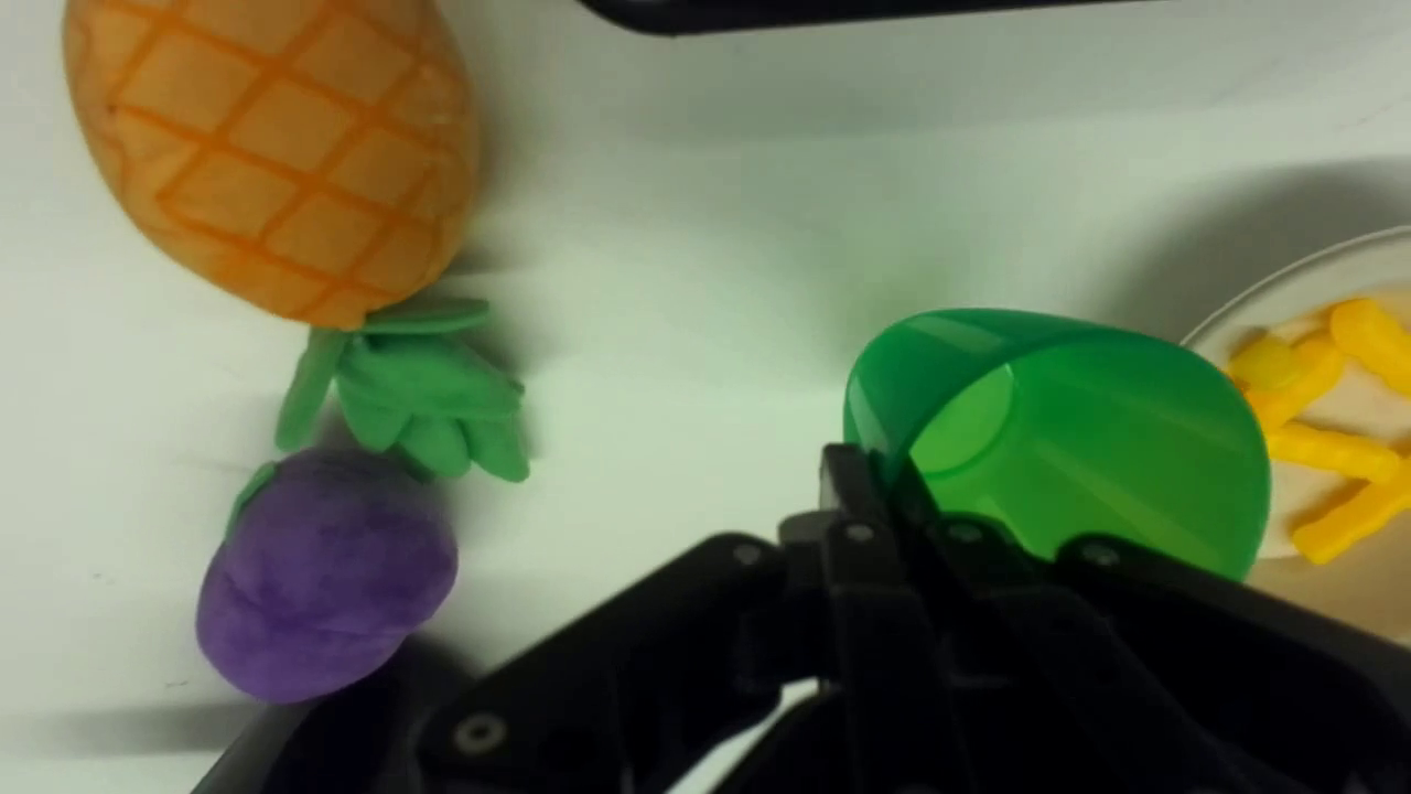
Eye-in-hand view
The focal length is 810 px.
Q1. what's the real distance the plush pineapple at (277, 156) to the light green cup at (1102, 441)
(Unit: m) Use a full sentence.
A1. The distance from the plush pineapple to the light green cup is 0.20 m.

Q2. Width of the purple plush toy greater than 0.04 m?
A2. Yes

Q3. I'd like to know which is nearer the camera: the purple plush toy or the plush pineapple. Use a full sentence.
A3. Of the purple plush toy and the plush pineapple, the camera is closer to the plush pineapple.

